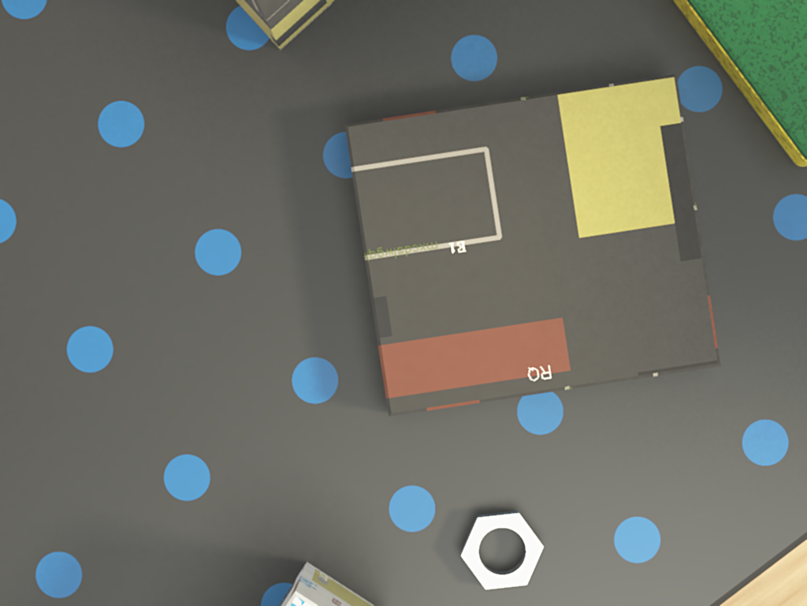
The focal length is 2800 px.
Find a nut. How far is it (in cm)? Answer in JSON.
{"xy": [511, 575], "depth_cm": 75.2}
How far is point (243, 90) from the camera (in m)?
0.762
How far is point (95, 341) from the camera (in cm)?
76.2
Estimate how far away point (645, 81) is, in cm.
73.6
